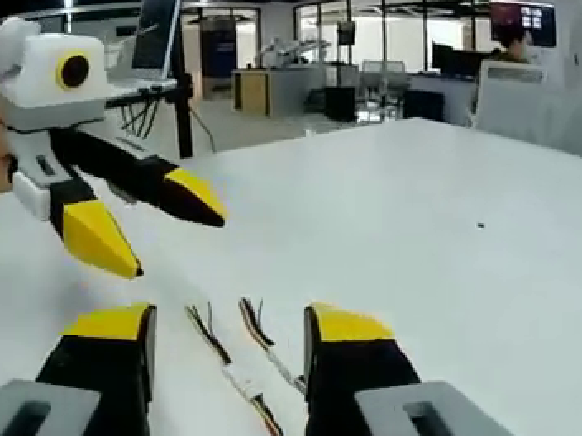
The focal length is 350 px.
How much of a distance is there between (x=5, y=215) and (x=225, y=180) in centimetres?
35.8

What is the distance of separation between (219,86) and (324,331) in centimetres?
572.9

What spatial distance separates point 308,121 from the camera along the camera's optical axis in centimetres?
463.1

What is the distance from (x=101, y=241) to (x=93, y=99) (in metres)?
0.11

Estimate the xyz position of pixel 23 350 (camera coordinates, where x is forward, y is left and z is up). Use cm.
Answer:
(19.8, 19.4, -11.5)

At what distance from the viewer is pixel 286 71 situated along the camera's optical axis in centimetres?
468.3

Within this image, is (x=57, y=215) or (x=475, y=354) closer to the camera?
(x=57, y=215)

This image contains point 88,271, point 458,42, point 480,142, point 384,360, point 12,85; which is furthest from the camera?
point 458,42

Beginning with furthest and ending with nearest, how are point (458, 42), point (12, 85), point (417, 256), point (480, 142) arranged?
point (458, 42) → point (480, 142) → point (417, 256) → point (12, 85)

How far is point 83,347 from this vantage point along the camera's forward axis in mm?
77

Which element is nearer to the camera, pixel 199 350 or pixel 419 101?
pixel 199 350

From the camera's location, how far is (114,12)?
4431 mm

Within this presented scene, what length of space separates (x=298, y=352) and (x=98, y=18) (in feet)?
20.22

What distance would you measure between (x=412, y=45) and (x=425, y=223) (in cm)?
560.1

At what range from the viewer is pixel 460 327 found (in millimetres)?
253

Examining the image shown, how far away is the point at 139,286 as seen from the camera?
0.975 feet

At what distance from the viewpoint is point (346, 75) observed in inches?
198.79

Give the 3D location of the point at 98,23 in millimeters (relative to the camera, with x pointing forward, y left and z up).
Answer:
(4439, 3093, 3151)

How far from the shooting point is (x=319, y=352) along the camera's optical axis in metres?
0.09

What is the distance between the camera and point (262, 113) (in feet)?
16.11

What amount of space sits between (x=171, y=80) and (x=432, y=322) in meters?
0.56

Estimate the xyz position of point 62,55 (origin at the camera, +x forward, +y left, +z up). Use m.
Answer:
(0.170, 0.145, 0.102)

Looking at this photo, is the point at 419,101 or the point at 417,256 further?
the point at 419,101
